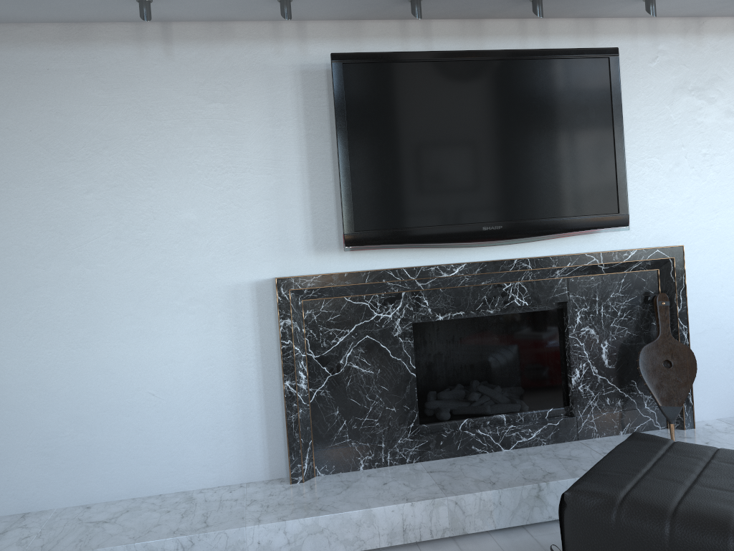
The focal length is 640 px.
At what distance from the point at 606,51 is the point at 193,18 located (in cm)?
160

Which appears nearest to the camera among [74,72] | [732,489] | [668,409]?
[732,489]

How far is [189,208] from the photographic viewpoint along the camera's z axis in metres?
2.36

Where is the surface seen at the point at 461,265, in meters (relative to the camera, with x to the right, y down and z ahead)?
(0.37, 0.06, 2.47)

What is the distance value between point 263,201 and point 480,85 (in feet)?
3.09

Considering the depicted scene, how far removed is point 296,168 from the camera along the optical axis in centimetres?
243

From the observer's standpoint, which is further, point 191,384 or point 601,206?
point 601,206

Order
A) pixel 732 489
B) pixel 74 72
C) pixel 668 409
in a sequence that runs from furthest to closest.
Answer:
1. pixel 668 409
2. pixel 74 72
3. pixel 732 489

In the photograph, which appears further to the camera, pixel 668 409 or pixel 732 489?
pixel 668 409

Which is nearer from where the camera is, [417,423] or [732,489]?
[732,489]

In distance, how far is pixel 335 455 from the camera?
2426 millimetres

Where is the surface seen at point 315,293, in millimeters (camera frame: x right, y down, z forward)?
(-193, 164, 2387)

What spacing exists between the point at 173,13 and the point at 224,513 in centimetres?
174

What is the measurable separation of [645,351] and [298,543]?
1.54 metres

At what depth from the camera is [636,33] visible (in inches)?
105

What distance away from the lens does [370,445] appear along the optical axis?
96.4 inches

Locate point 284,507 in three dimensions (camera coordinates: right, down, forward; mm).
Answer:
(-280, 872, 2151)

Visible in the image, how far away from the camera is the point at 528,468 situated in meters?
2.34

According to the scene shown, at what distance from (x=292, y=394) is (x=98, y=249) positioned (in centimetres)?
88

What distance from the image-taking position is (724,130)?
109 inches

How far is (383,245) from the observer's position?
7.77 feet

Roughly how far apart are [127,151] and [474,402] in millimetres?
1651

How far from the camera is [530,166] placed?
2.47 m
